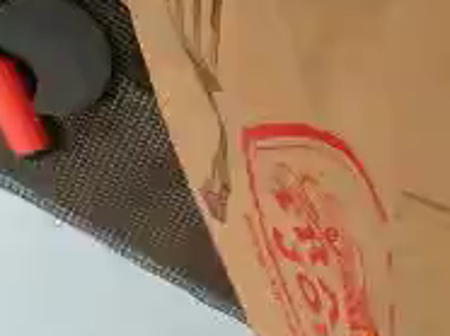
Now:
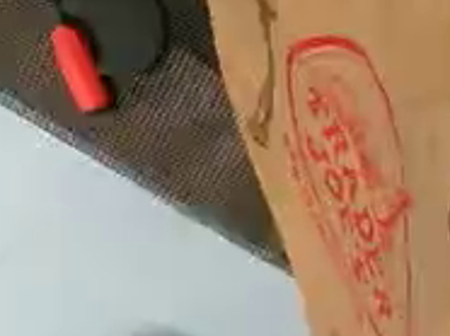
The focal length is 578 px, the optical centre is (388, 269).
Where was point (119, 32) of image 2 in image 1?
[57, 65]
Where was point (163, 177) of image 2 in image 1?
[116, 227]
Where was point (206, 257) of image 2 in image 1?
hidden
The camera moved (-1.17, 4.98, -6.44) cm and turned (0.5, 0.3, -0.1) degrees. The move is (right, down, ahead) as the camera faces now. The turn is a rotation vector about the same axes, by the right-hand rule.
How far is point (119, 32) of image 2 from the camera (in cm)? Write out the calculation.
Same point in image 1: (57, 65)
Lens distortion: small
Without the rotation = (57, 65) rotated by (-0.5, -0.3, 0.1) degrees = (54, 69)
Parallax in x = 54 - 119 = -65 px
Pixels from centre = 54 - 388 = -334 px
Depth = (focal length * move right - pixels from centre * move ahead) / parallax = (578 * (-1.17) - (-334) * (-6.44)) / (-65) = (-676.26 - 2150.96) / (-65) = -2827.22 / (-65) = 43.5 cm
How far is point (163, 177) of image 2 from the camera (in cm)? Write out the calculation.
Same point in image 1: (116, 227)
Lens distortion: small
Without the rotation = (116, 227) rotated by (-0.5, -0.3, 0.1) degrees = (113, 231)
Parallax in y = 231 - 177 = 54 px
Pixels from centre = 231 - 269 = -38 px
Depth = (focal length * move down - pixels from centre * move ahead) / parallax = (578 * 4.98 - (-38) * (-6.44)) / 54 = (2878.44 - 244.72) / 54 = 2633.72 / 54 = 48.8 cm
